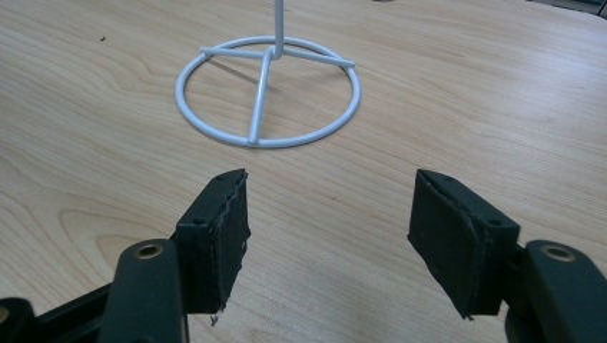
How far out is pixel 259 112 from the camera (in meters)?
0.193

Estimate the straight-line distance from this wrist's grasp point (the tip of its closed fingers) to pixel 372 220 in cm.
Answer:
6.0

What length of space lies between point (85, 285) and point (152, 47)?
8.09 inches

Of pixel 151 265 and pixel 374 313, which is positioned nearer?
pixel 151 265

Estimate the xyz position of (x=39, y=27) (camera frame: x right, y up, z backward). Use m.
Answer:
(-0.237, 0.129, -0.279)

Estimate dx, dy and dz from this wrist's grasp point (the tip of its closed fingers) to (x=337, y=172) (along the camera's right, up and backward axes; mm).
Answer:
(11, 6, -69)

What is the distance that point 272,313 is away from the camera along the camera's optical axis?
13.0 centimetres

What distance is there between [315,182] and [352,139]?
0.044 meters

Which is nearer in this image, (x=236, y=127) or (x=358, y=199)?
(x=358, y=199)

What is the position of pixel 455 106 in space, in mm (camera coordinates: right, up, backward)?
(113, 48, -228)

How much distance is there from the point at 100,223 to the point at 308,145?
120 millimetres

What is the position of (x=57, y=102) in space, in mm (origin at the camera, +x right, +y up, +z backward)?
(-169, 48, -213)

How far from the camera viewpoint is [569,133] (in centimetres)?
21.4

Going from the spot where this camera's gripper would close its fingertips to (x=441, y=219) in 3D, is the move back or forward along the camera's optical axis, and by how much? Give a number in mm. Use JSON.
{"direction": "back", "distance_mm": 30}

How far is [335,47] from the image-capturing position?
0.906ft

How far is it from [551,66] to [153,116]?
331 millimetres

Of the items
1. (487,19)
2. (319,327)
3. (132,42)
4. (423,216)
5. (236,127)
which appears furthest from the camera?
(487,19)

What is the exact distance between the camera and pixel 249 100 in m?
0.222

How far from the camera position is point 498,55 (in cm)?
28.1

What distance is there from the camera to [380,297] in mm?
136

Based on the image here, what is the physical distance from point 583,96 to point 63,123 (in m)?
0.380

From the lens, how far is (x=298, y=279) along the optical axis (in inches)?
5.52

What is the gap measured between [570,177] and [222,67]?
0.818ft

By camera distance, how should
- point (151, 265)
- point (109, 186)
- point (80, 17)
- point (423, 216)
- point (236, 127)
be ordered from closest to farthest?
point (151, 265) → point (423, 216) → point (109, 186) → point (236, 127) → point (80, 17)

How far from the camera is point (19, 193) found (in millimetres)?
164

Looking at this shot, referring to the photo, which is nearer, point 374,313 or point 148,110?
point 374,313

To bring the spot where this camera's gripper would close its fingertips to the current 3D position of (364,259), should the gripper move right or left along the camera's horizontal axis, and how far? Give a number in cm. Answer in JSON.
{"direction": "right", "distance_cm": 2.0}
